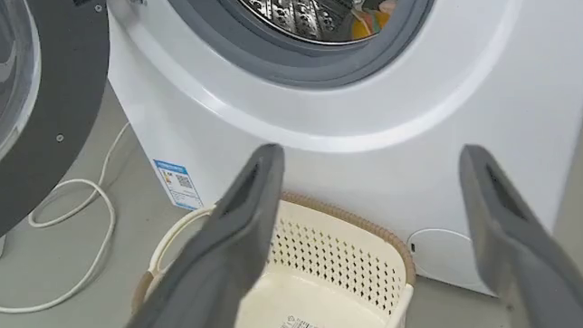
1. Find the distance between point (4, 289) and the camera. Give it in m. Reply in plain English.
The camera sees point (4, 289) at a depth of 0.825 metres.
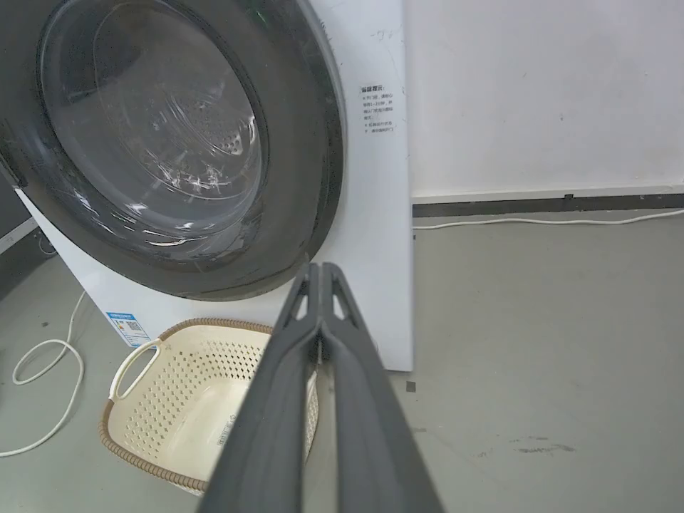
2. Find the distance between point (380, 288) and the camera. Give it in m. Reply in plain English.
The camera sees point (380, 288) at a depth of 0.507 metres.
